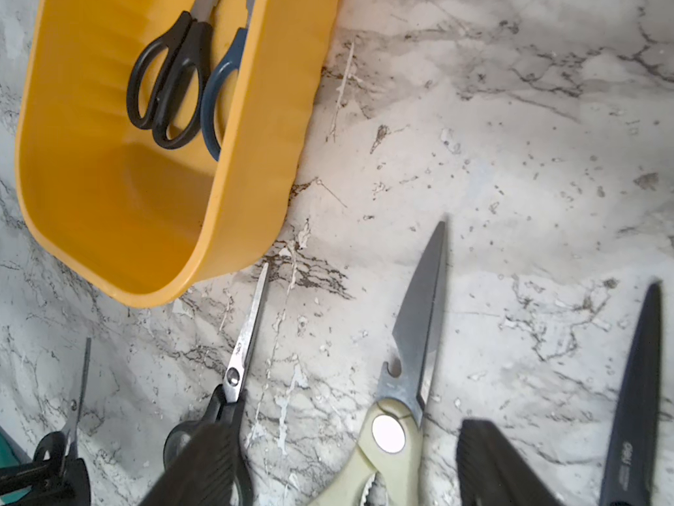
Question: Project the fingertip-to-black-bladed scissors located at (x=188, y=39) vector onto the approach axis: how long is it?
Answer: 19.4cm.

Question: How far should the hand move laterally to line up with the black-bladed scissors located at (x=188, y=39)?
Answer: Left by 8.2cm.

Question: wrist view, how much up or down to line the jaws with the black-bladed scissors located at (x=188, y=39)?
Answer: Up by 5.4cm.

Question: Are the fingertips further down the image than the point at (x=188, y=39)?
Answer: Yes.

